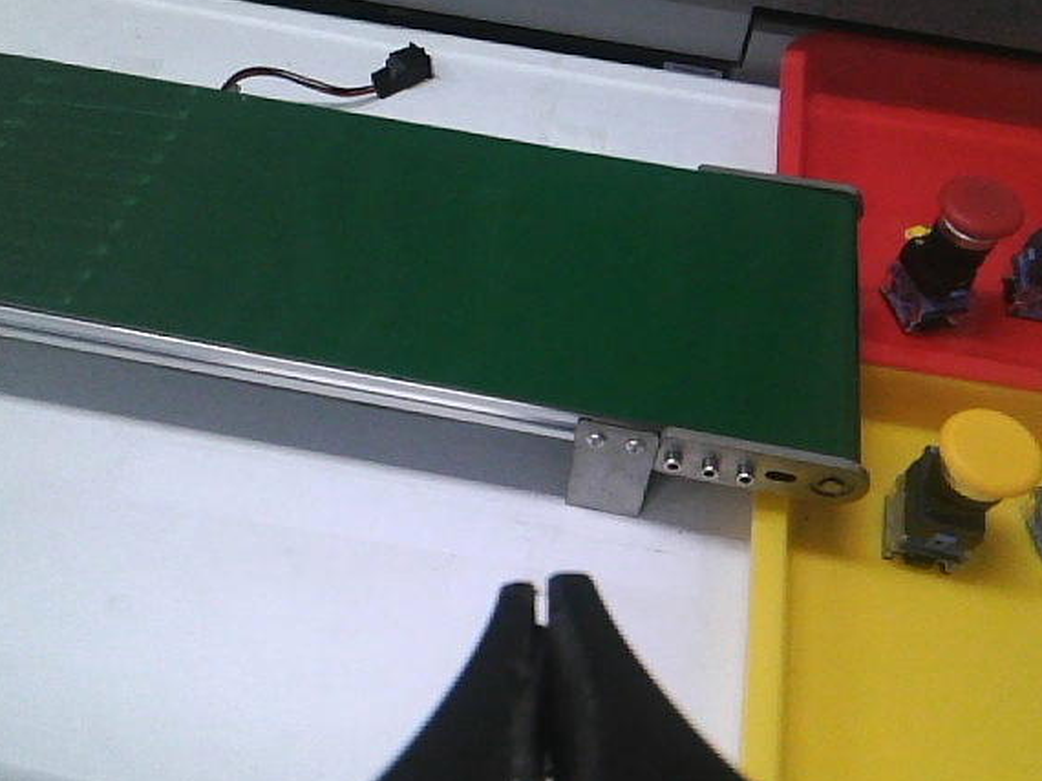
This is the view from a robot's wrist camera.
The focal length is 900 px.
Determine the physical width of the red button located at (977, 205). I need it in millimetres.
36 mm
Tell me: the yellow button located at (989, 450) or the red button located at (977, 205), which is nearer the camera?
the yellow button
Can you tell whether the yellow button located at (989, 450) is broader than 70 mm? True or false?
false
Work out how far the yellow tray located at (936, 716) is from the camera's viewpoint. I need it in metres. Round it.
0.36 m
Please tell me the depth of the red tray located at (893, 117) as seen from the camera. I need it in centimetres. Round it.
56 cm
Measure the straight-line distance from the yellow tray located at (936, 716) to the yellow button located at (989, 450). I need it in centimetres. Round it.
11 cm
